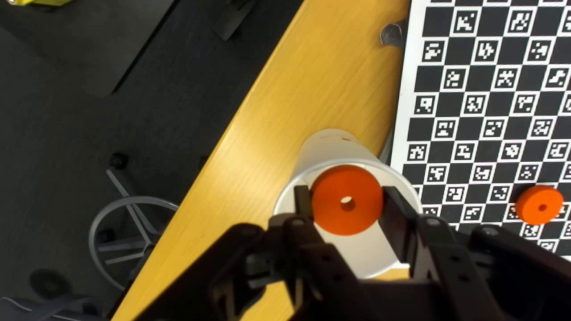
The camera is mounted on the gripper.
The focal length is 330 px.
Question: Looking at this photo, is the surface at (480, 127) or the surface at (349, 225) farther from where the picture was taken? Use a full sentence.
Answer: Of the surface at (480, 127) and the surface at (349, 225), the one with the larger depth is the surface at (480, 127).

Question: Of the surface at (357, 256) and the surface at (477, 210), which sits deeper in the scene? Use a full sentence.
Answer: Between the surface at (357, 256) and the surface at (477, 210), the object deeper in the scene is the surface at (477, 210).

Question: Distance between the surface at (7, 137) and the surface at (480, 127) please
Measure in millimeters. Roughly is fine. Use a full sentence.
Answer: From the surface at (7, 137) to the surface at (480, 127) it is 1756mm.

